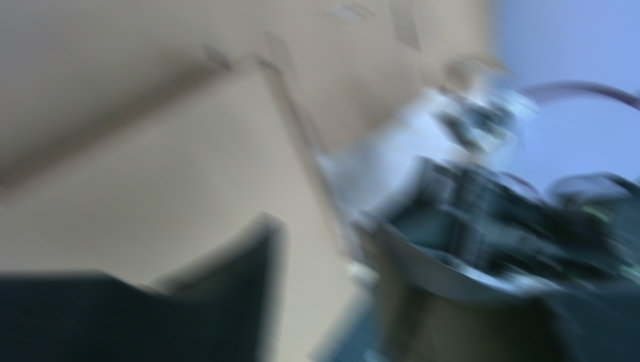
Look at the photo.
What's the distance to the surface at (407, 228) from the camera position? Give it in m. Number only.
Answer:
0.27
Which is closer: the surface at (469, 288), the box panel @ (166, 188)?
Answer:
surface at (469, 288)
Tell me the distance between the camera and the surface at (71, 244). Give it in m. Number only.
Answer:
0.15
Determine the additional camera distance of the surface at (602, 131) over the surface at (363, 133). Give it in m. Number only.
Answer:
0.22
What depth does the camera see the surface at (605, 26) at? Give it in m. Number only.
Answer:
0.48
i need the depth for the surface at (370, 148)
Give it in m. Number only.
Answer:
0.39
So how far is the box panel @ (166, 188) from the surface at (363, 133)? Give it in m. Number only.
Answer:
0.22
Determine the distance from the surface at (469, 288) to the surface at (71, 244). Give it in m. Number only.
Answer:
0.17
